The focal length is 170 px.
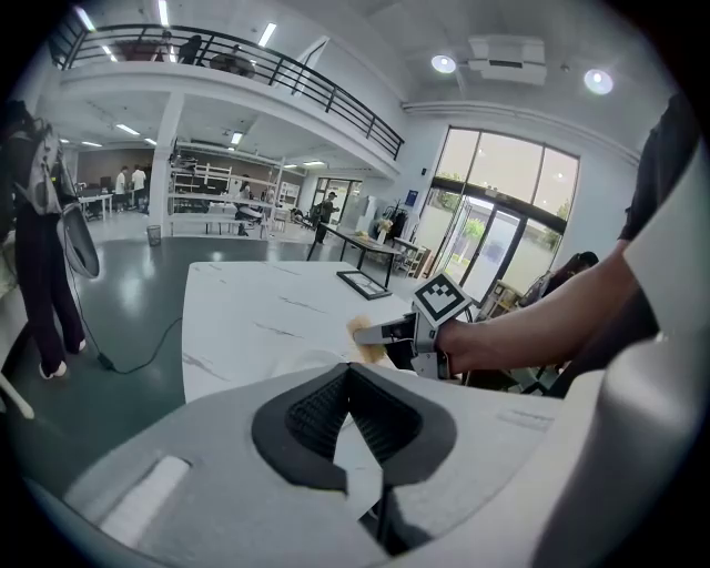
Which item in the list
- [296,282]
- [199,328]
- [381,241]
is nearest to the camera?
[199,328]

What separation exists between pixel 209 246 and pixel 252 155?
1.883 m

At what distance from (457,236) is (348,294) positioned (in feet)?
15.377

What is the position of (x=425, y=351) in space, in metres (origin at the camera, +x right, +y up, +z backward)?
(0.105, -0.100, -0.217)

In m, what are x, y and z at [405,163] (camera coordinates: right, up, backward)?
(1.652, 3.609, -4.388)

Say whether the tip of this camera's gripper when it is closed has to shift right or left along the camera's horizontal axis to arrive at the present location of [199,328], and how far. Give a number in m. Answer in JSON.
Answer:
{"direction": "left", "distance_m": 0.312}

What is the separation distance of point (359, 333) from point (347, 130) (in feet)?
14.074

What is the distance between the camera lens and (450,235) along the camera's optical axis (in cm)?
408.9

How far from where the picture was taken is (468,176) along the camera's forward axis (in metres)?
3.457

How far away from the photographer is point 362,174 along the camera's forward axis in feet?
17.196

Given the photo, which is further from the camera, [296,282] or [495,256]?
[495,256]

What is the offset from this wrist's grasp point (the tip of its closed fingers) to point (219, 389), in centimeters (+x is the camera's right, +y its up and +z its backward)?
(-20.7, -11.1, -7.6)

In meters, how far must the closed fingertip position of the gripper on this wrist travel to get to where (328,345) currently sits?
0.268

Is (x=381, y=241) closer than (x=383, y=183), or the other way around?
(x=381, y=241)

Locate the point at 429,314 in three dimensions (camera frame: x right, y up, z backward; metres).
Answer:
(0.108, -0.046, -0.217)

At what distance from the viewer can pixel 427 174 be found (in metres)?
4.017

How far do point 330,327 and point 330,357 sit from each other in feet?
0.317

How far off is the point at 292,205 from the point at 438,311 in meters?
6.797

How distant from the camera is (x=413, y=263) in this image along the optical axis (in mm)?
4054

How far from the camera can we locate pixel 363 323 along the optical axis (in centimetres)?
30.9

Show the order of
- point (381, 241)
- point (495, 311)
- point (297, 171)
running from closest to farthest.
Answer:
point (381, 241) < point (495, 311) < point (297, 171)

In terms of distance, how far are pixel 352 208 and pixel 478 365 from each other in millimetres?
5963

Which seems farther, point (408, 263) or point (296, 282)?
point (408, 263)

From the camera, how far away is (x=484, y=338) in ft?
0.607

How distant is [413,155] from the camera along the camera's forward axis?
419.7cm

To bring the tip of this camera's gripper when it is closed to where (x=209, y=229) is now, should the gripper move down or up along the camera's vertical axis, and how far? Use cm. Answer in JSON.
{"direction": "up", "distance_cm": 130.6}

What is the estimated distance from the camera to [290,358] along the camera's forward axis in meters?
0.290
